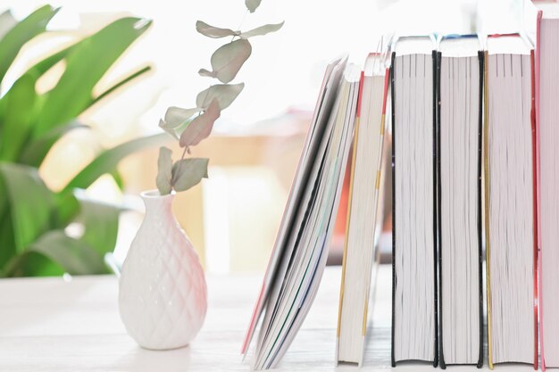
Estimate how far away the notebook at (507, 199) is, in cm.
100.3
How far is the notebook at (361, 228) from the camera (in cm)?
101.8
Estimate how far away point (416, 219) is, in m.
1.011
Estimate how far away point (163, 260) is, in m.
1.068
